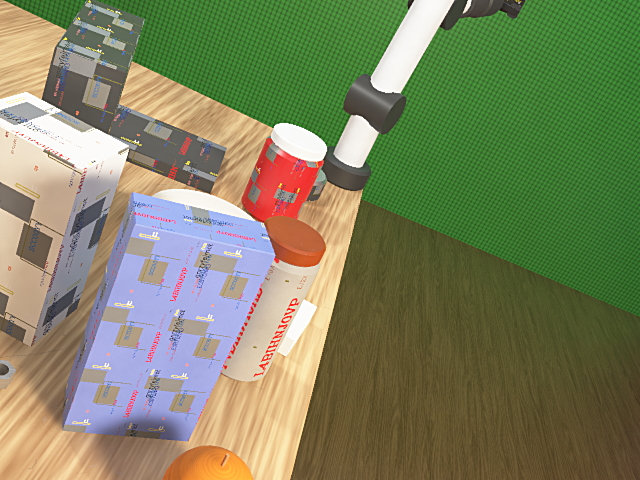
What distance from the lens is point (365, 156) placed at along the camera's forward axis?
43.14 inches

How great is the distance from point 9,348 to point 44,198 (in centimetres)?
13.0

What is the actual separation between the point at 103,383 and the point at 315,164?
1.467 feet

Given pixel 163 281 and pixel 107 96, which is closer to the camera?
pixel 163 281

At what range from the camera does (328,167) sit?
1.085 meters

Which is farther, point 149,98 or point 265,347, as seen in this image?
point 149,98

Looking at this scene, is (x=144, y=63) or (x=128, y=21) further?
(x=144, y=63)

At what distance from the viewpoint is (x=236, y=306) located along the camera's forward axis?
472 millimetres

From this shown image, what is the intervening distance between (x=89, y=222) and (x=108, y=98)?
11.0cm

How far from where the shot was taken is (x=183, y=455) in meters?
0.461

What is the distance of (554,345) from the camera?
3.047 metres

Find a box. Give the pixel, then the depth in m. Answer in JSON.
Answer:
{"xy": [164, 319], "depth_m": 0.462}

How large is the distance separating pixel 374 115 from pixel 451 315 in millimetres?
1960

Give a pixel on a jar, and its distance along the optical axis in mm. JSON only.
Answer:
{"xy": [276, 297], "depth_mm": 568}

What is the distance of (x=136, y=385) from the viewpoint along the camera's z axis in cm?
48.9

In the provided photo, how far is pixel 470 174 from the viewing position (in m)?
3.448

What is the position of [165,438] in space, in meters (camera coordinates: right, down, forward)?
(-0.116, 0.149, 0.526)

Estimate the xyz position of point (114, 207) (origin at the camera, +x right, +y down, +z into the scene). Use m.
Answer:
(-0.227, -0.036, 0.771)

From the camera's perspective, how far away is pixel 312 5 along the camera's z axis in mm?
3112
